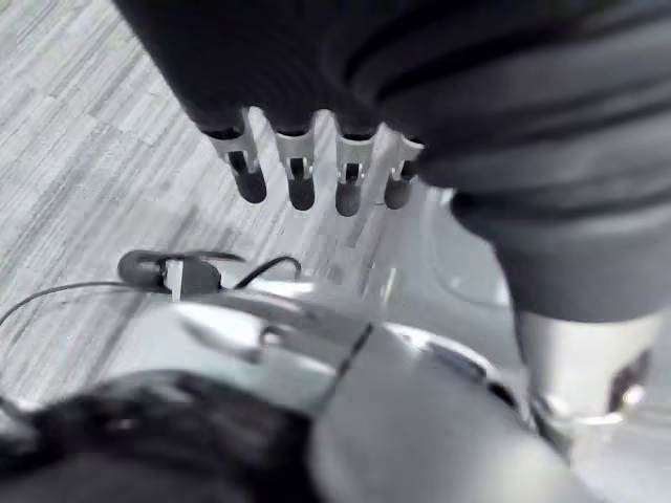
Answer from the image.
(1) How far away from the viewer does the spot at column 471, row 452 sit? (Unit: millimetres)
Solution: 131 mm
(2) How far away from the viewer does the spot at column 406, row 399 sit? (Unit: millimetres)
Solution: 149 mm
(3) How far away from the viewer does the spot at column 353, row 204 sit? (Unit: millimetres)
Solution: 188 mm
(4) How far away from the viewer does the spot at column 129, row 246 sit? (Unit: millimetres)
Solution: 553 mm
(5) How far away from the viewer does the spot at column 473, row 397 sit? (Unit: millimetres)
Solution: 153 mm
(6) How far away from the viewer does the spot at column 581, row 169 sit? (Unit: millimetres)
Solution: 59 mm
